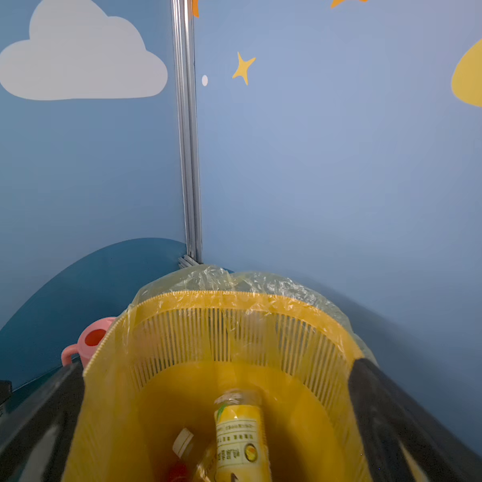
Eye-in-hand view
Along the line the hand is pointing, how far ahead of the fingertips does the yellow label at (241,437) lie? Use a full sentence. The axial distance from the jaws to the yellow label at (241,437) is 10.7 centimetres.
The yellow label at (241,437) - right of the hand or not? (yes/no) yes
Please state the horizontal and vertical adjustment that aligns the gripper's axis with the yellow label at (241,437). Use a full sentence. The in-plane displacement from the gripper axis to the yellow label at (241,437) amounts to 4.0 centimetres right and 25.2 centimetres down.
